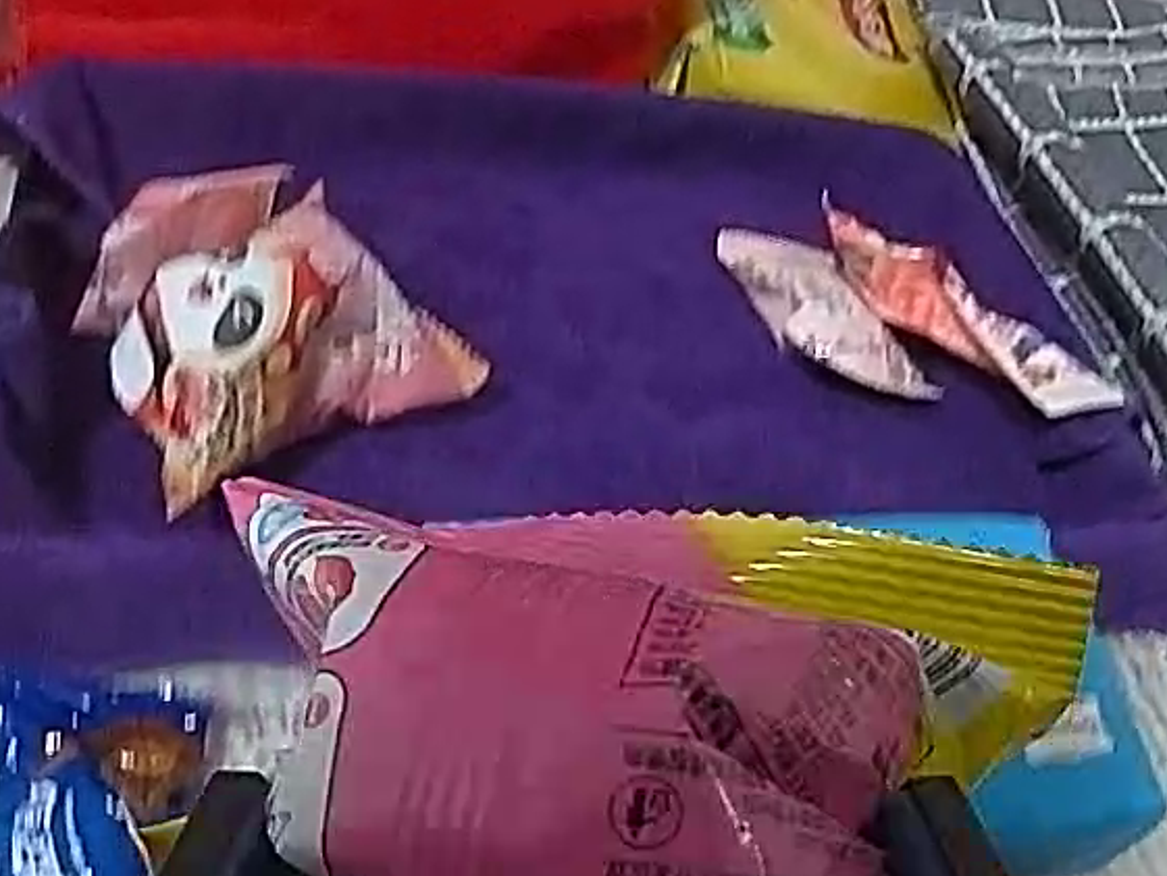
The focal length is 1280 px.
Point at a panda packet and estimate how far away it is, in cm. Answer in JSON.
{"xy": [250, 313], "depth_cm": 29.6}
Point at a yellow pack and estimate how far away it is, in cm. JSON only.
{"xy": [770, 30], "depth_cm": 47.9}
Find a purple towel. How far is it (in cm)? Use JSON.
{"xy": [552, 219], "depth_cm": 42.9}
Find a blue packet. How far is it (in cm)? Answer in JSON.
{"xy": [1072, 800], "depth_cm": 25.2}
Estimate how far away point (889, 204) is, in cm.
46.2
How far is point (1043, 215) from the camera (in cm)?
45.4
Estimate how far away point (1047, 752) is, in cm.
25.6
